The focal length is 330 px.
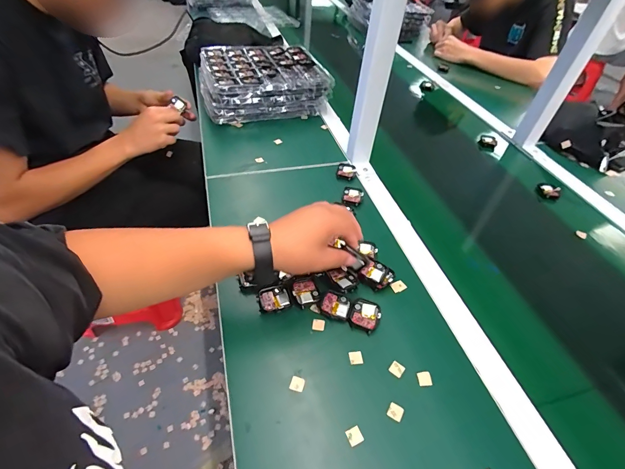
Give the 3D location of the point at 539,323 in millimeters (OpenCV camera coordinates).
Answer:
(733, 288, 1063)

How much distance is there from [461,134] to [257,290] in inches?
58.35

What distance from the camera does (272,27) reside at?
126.6 centimetres

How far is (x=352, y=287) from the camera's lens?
47.4 cm

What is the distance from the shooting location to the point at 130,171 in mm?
830

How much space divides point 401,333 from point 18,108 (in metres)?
0.76

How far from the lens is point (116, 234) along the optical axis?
0.35 meters

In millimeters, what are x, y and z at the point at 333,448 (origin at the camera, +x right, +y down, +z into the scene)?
(22, 224, 345)

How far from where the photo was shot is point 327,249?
39.3 cm

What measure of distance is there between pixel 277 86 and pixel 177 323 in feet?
2.93

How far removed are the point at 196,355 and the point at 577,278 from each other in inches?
49.05

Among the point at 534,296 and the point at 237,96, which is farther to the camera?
the point at 534,296

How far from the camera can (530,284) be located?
1.09m

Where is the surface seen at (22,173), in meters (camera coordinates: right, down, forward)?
(-0.538, -0.113, 0.609)

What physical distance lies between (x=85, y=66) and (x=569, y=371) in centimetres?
153.4

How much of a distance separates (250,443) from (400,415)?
0.17 meters

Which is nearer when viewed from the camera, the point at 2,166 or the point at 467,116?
the point at 2,166

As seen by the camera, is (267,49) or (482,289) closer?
(267,49)

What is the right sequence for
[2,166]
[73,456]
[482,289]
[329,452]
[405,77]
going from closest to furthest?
[73,456] < [329,452] < [2,166] < [482,289] < [405,77]

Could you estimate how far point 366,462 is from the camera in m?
0.34

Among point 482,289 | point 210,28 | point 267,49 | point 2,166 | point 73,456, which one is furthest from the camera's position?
point 482,289

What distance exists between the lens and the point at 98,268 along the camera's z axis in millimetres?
332

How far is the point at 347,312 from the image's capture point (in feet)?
1.47
